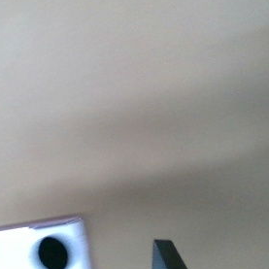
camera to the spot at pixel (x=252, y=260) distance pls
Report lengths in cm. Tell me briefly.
Looks like 32.6 cm.

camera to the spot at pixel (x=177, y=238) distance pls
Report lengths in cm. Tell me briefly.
Looks like 31.5 cm.

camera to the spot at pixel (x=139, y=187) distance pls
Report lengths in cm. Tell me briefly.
Looks like 30.5 cm.

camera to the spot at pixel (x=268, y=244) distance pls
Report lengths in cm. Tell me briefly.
Looks like 32.6 cm.

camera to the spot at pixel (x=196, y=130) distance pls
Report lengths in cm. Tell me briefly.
Looks like 30.4 cm.

